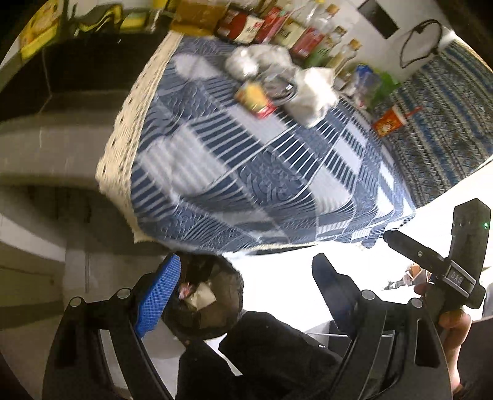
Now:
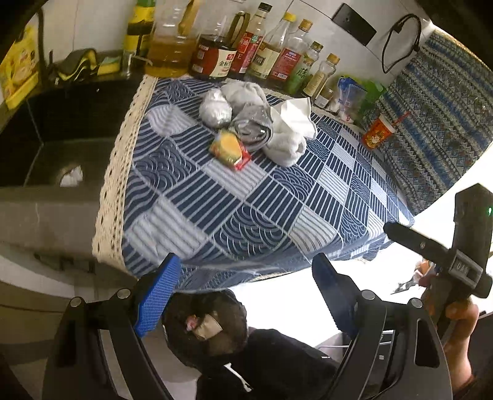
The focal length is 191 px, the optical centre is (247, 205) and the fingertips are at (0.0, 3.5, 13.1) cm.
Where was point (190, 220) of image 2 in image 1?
[212, 152]
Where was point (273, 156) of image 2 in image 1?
[295, 114]
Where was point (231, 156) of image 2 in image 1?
[257, 103]
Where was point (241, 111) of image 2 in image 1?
[267, 69]
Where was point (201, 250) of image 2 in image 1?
[220, 183]
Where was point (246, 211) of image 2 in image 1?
[267, 156]
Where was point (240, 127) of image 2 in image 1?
[267, 80]
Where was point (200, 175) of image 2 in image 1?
[224, 116]
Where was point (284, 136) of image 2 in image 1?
[307, 97]
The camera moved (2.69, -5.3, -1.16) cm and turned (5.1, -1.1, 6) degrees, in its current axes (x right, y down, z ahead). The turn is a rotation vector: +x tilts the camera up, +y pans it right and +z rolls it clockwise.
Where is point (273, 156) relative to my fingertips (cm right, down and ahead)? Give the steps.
In image 1: (295, 114)
Lens distortion: too large to triangulate
Estimated depth: about 30.2 cm
Right of the camera: about 4.3 cm
Down from the camera: about -8.0 cm
Offset = (right, down, depth) - fingertips = (4.3, -8.0, 30.2) - (0.0, 3.5, 13.1) = (4.3, -11.5, 17.1) cm
Would closing now pinch that exact spot? no
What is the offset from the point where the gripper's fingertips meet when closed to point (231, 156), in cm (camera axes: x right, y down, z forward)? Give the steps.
In image 1: (257, 103)
Lens distortion: too large to triangulate
Estimated depth: about 27.2 cm
Right of the camera: about -2.3 cm
Down from the camera: about -7.2 cm
Offset = (right, down, depth) - fingertips = (-2.3, -7.2, 27.2) - (0.0, 3.5, 13.1) = (-2.3, -10.7, 14.1) cm
Would closing now pinch that exact spot? no
